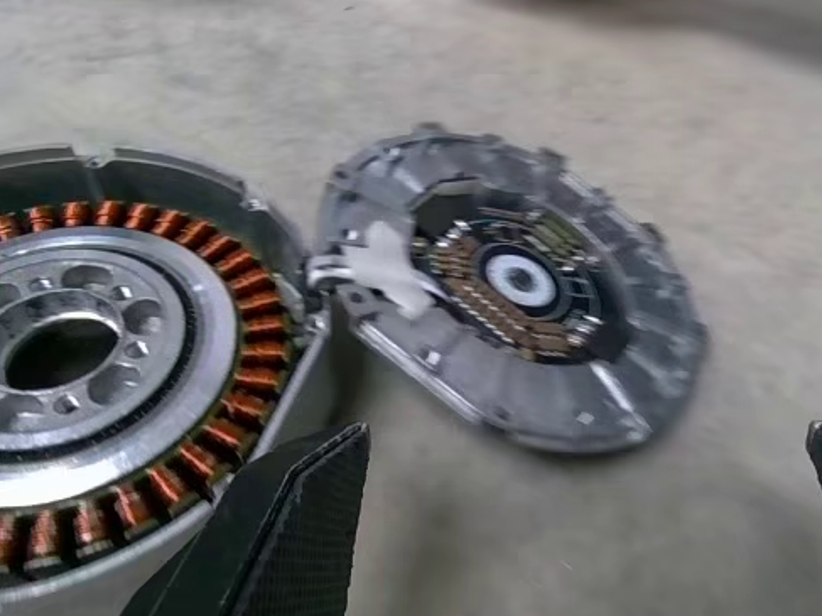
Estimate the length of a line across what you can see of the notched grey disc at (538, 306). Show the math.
Real span ≈ 8.6 cm
Edges: (347, 163), (679, 412)
Span in the image = √((679 − 347)² + (412 − 163)²) = 415 px
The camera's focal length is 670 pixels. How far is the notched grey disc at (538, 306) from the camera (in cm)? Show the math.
Depth = focal length × real span ÷ span in the image = 670 × 8.6 ÷ 415 = 13.9 cm
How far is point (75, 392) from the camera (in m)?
0.102
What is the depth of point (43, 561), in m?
0.092
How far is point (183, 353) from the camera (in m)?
0.110
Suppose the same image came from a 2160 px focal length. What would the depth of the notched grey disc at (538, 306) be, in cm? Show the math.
Depth = focal length × real span ÷ span in the image = 2160 × 8.6 ÷ 415 = 44.8 cm
